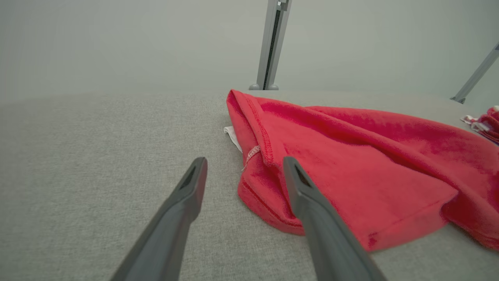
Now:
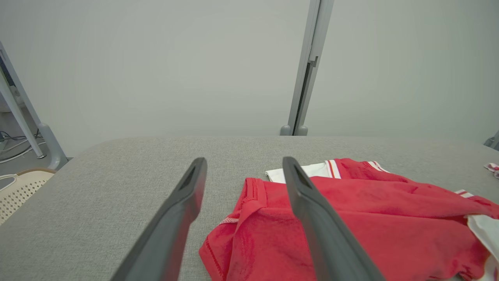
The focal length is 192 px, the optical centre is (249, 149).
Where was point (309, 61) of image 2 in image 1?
[279, 6]
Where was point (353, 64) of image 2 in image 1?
[328, 10]
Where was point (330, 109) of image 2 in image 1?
[302, 65]
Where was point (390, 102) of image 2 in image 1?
[363, 58]
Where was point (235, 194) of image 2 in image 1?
[180, 158]
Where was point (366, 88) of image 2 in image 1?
[341, 41]
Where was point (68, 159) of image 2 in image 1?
out of view
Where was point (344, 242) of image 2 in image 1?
on the gripper
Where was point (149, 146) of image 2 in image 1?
[66, 104]
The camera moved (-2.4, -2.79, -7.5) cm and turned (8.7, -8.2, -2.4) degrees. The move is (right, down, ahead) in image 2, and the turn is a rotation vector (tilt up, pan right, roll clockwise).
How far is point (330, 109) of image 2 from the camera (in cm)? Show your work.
Same point in image 1: (302, 65)
Lens distortion: small
Corrected for the turn = (302, 65) rotated by (-8.7, 8.2, 2.4) degrees = (332, 97)
Shift in y = 97 - 109 = -12 px
Pixels from centre = 97 - 149 = -52 px
Depth = (focal length · move down - pixels from centre · move ahead) / shift = (192 · (-2.79) - (-52) · (-7.5)) / (-12) = (-535.68 - 390) / (-12) = -925.68 / (-12) = 77.1 cm
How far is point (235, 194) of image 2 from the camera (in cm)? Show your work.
Same point in image 1: (180, 158)
Lens distortion: small
Corrected for the turn = (180, 158) rotated by (-8.7, 8.2, 2.4) degrees = (208, 184)
Shift in x = 208 - 235 = -27 px
Pixels from centre = 208 - 249 = -41 px
Depth = (focal length · move right - pixels from centre · move ahead) / shift = (192 · (-2.4) - (-41) · (-7.5)) / (-27) = (-460.8 - 307.5) / (-27) = -768.3 / (-27) = 28.5 cm
